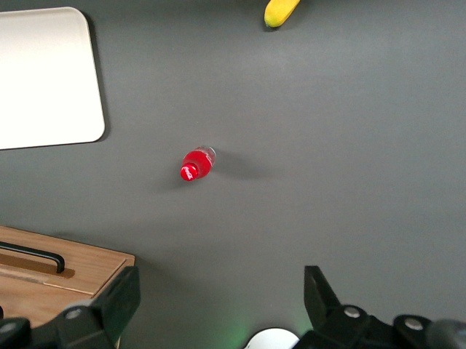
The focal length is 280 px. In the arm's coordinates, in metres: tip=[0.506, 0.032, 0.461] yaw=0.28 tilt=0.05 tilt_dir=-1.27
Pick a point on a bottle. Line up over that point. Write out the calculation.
Bottle: pixel (199, 160)
Where the gripper would land: (232, 162)
Gap right in the image: about -0.056 m
Gap up in the image: about 0.019 m
Image right, in the arm's axes = (cos(yaw), sin(yaw)) = (cos(0.28), sin(0.28)) = (0.961, 0.276)
Image up, in the arm's axes = (-sin(yaw), cos(yaw)) = (-0.276, 0.961)
Move = gap right * image right + gap up * image up = -0.056 * (0.961, 0.276) + 0.019 * (-0.276, 0.961) = (-0.059, 0.003) m
New position = tip + move = (0.506, 0.032) + (-0.059, 0.003) = (0.447, 0.035) m
Distance to move = sqrt((-0.059)^2 + 0.003^2) = 0.059 m
Lined up to begin with (within 0.02 m)? 0.059 >= 0.02, so no
